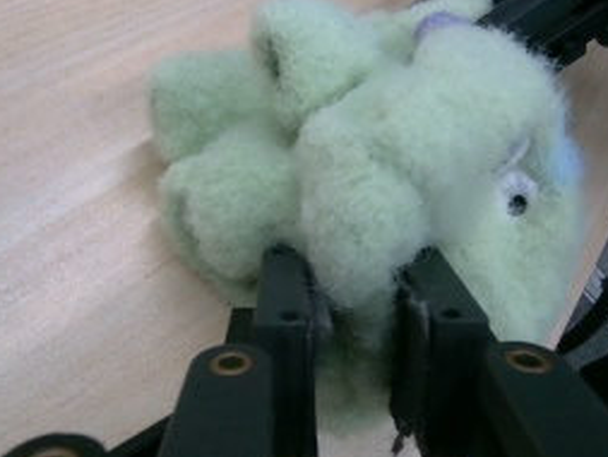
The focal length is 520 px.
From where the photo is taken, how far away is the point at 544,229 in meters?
0.094

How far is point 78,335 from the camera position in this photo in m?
0.099

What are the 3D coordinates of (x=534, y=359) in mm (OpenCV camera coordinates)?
(29, 17, 65)

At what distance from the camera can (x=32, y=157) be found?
0.359 ft

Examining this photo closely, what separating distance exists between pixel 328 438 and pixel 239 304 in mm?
35

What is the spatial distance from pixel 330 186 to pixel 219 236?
22mm

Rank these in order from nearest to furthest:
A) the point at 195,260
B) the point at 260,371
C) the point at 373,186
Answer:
1. the point at 260,371
2. the point at 373,186
3. the point at 195,260

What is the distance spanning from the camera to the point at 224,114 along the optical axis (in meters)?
0.100

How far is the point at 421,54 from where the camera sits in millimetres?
98

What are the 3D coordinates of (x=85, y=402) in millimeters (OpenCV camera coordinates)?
(-40, 32, 94)

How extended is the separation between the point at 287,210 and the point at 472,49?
0.047 meters

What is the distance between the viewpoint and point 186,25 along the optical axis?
0.143 meters

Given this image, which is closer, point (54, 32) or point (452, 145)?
point (452, 145)

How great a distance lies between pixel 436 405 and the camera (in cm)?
7.2

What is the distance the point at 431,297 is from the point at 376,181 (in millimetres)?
23

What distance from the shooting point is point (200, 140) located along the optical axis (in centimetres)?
10.7

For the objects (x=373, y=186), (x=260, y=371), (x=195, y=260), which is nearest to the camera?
(x=260, y=371)

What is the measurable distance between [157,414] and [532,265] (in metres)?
0.076

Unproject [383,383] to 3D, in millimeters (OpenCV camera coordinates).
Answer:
(14, 27, 90)

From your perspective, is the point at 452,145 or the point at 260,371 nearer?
the point at 260,371

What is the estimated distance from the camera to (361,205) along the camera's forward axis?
8.8 centimetres

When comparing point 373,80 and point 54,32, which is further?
point 54,32

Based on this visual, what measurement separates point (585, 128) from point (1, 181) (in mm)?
204
